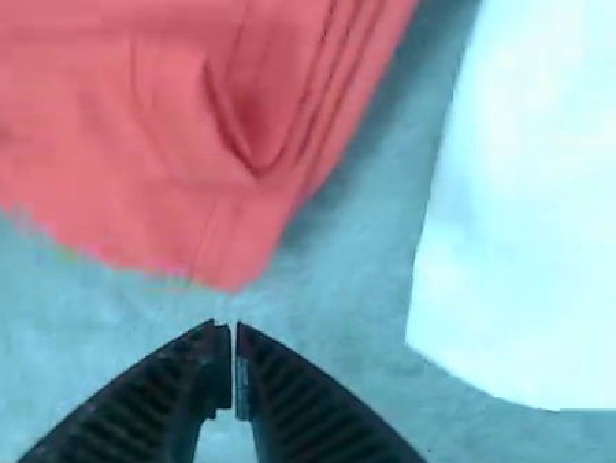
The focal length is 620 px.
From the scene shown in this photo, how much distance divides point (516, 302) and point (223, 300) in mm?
87

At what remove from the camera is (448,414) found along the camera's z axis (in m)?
0.216

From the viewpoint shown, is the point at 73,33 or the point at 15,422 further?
the point at 15,422

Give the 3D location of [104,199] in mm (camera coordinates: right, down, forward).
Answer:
(-57, -9, 173)

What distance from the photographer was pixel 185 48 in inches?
6.04

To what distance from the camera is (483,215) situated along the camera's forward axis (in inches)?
6.19

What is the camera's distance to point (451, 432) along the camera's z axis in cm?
22.1

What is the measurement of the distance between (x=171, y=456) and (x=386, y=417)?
138 mm

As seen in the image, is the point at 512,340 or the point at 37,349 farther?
the point at 37,349

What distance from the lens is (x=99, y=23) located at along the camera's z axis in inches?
6.07

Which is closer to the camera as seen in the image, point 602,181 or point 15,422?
point 602,181

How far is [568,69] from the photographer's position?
14.2cm

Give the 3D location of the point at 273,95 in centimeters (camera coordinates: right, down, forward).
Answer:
(-0.9, -3.4, 15.8)

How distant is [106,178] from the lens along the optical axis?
0.562ft

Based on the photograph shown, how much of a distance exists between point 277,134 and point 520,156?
0.059 m

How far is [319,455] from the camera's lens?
3.73 inches

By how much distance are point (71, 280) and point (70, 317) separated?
15 mm

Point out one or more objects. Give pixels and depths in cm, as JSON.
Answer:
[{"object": "white shirt", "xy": [583, 182], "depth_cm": 15.0}, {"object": "red shirt", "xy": [111, 89], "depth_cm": 16.0}]
